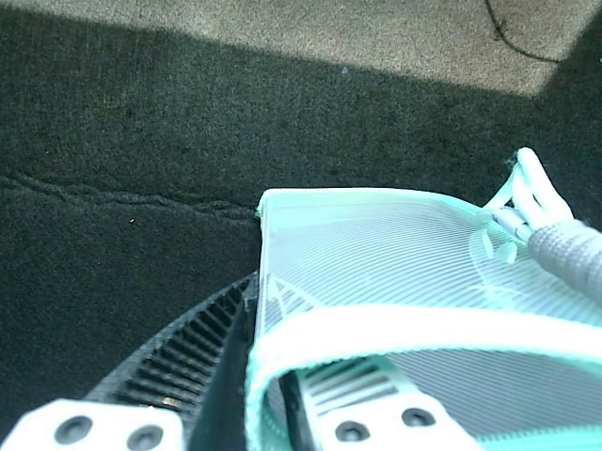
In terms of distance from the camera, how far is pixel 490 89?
26.8cm

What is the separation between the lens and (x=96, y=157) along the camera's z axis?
269mm

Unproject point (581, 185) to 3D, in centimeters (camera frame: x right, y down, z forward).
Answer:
(17.7, -2.2, 26.2)

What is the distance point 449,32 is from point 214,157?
0.167m

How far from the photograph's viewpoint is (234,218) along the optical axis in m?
0.265

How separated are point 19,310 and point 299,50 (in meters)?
0.241

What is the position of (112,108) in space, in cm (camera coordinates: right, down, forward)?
(-11.5, -7.1, 27.0)

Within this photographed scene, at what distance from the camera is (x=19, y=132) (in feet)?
0.888

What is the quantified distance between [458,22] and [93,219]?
260mm

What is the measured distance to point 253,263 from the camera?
264mm

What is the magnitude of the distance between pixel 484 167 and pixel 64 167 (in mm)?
264

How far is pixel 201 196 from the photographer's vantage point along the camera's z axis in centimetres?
26.6

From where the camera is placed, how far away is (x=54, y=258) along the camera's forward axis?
26.6cm

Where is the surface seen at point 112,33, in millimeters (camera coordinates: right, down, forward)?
(-116, -120, 273)

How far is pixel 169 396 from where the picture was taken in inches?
3.43

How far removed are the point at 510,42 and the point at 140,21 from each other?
0.235 metres

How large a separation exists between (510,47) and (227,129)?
18.6 cm

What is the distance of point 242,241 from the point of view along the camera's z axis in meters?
0.264
